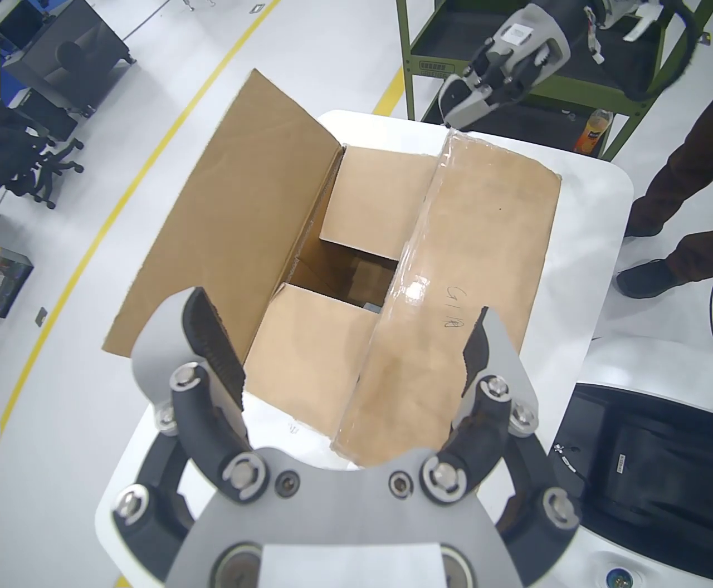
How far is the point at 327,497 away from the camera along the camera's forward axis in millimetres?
56

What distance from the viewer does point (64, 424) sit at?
1300mm

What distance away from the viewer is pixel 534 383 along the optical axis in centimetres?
33.6

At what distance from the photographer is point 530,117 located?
0.98 metres

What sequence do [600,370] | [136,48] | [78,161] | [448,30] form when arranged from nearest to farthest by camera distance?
[600,370]
[448,30]
[78,161]
[136,48]

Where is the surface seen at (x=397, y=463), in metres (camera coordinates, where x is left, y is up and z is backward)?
(-0.012, -0.039, -0.061)

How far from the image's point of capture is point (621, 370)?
53.9 cm

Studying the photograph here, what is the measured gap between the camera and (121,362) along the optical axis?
4.294 ft

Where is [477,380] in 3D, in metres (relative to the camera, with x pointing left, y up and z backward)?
(-0.043, -0.028, -0.086)

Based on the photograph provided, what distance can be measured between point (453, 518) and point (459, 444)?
1.9 cm

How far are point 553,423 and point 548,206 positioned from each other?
0.27 meters

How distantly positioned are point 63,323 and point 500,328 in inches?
90.75

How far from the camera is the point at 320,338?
26.1 centimetres

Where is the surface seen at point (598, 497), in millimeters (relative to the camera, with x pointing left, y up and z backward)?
(-572, -457, -540)

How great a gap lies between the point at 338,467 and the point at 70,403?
179.7 centimetres

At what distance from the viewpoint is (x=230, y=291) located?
255 mm

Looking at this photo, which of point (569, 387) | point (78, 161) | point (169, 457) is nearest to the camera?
point (169, 457)

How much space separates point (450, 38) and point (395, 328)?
102.8 centimetres

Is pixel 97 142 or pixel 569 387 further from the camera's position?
pixel 97 142

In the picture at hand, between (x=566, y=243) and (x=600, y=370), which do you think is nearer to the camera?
(x=566, y=243)

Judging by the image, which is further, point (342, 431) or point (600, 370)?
point (600, 370)

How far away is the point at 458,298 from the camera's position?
23.4cm

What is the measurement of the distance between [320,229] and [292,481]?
0.30 meters
